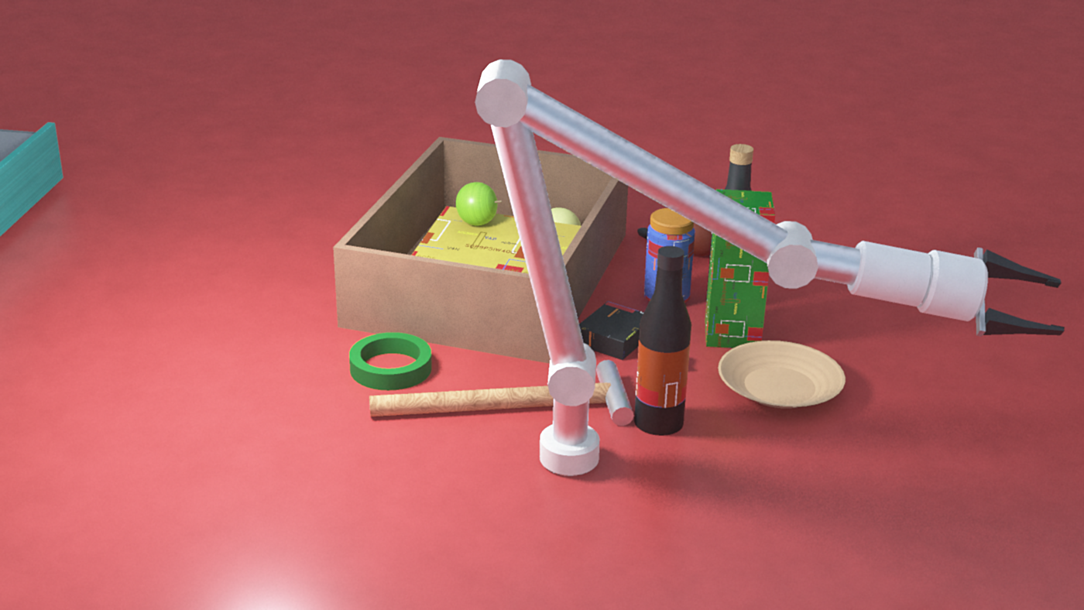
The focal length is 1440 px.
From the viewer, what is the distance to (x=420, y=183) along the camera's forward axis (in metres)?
2.134

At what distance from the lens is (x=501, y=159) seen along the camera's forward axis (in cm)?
148.8

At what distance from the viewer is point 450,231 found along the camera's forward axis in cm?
204.6

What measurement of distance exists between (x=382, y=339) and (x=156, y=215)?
561 mm

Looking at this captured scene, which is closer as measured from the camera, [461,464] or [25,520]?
[25,520]

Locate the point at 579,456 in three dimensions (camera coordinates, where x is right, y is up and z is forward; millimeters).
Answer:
(42, -171, 1633)

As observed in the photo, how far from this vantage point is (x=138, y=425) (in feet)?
5.646

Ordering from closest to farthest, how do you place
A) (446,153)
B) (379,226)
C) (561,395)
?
(561,395), (379,226), (446,153)

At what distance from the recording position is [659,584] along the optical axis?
4.875ft

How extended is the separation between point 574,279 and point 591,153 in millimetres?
460

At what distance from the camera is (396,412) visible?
5.708 ft

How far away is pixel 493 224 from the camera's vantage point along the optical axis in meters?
2.064

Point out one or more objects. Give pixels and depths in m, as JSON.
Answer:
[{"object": "box", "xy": [612, 330], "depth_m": 1.888}]

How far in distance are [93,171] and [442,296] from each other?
816 millimetres

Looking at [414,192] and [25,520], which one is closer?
[25,520]

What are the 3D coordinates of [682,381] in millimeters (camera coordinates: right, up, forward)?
(165, -90, 1699)

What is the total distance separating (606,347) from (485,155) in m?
0.456

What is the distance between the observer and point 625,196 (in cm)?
215.2
